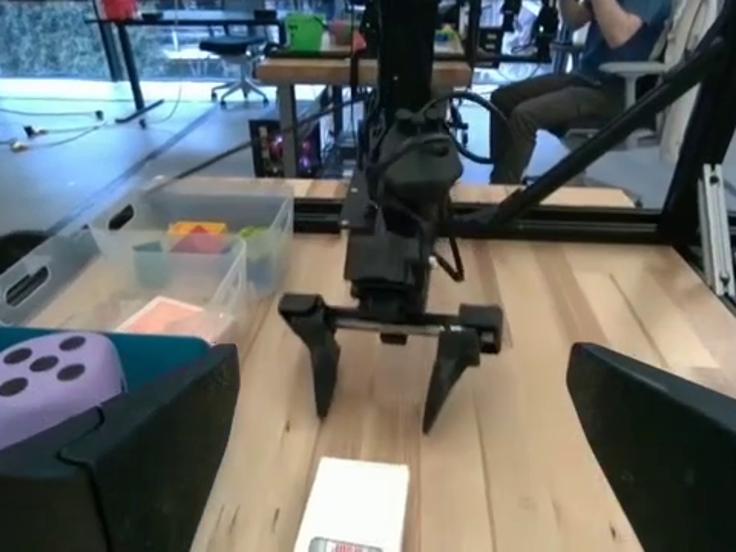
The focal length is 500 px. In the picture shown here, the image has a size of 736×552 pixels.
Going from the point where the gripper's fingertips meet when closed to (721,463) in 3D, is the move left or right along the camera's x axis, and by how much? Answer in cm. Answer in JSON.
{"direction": "right", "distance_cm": 3.9}

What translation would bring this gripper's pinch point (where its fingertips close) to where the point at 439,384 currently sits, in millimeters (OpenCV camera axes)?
(43, 60, 257)

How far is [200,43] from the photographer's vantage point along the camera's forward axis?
12.588ft

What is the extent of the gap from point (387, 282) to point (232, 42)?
4.070 meters

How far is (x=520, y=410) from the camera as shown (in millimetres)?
396

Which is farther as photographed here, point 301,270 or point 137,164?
point 137,164

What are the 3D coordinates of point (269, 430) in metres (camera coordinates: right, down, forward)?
(-0.076, 0.119, 0.381)

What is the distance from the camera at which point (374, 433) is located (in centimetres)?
37.7

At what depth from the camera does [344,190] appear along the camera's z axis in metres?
0.769

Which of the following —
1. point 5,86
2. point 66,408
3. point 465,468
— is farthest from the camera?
point 5,86

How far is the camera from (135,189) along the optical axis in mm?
606

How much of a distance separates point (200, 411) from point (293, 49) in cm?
202.0

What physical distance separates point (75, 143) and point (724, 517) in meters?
4.263

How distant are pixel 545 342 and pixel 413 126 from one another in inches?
9.34

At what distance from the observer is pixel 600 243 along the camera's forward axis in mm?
632

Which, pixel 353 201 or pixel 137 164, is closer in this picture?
pixel 353 201

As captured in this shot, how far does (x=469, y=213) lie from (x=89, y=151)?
11.736 ft

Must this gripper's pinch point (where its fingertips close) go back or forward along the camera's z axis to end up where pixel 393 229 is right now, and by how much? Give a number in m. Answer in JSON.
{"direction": "forward", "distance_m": 0.264}

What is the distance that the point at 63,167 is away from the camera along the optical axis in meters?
3.180

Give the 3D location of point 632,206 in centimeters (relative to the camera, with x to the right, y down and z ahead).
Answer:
(36.8, -9.7, 69.0)

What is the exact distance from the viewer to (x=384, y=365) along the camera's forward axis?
1.447 ft

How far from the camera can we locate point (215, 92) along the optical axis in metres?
4.286

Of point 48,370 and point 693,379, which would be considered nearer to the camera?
point 48,370

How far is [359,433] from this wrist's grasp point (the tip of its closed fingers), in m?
0.286

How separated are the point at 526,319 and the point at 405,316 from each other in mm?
164

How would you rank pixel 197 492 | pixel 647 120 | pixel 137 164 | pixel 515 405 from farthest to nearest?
pixel 137 164 > pixel 647 120 > pixel 515 405 > pixel 197 492

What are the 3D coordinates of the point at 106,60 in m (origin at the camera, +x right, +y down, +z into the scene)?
(-2.335, -1.924, 4.408)
